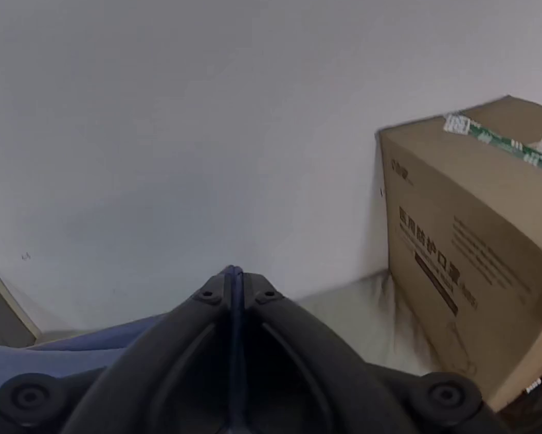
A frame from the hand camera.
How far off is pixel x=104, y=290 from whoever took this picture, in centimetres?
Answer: 90.0 cm
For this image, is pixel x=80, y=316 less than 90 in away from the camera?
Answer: Yep
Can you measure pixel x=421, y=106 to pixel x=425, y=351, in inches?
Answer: 25.9 in
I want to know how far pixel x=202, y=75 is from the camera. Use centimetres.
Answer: 60.3 cm
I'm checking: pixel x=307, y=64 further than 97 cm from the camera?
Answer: Nope
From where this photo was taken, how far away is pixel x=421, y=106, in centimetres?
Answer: 70.2 cm
